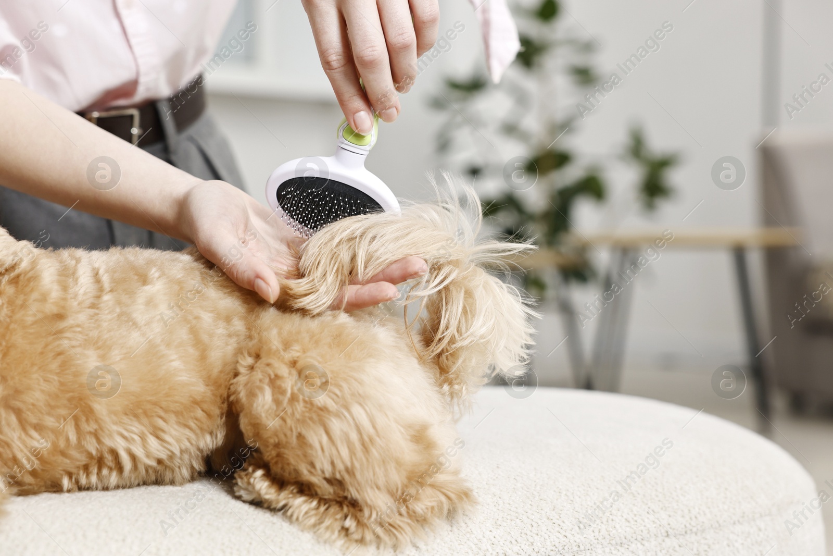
### distance from camera to the belt buckle at (116, 113)? A rough figure will do.
884 mm

### Depth estimate for the slicker brush at (329, 186), please. A rough figure will do.
671 mm

### I'd like the distance from the camera to the point at (110, 184). A rough figure will do.
718 mm

### How far does the point at (64, 428) lie from the point of view of this shot? A rough figure will do.
581 mm

### Is it more than 1000 mm from the camera to the point at (274, 310)?
no

### i need the depth for the point at (99, 368)
A rough figure will do.
586 mm

